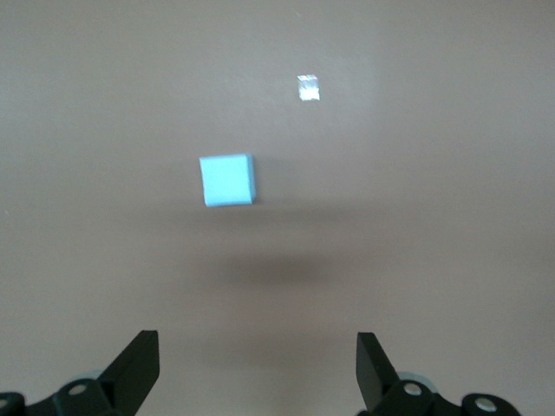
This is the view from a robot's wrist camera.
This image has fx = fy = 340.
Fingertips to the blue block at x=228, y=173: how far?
294 millimeters
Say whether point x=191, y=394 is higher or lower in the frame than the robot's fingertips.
lower
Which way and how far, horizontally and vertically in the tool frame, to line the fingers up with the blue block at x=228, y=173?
left by 56 millimeters and up by 87 millimeters
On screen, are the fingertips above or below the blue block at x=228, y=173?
below
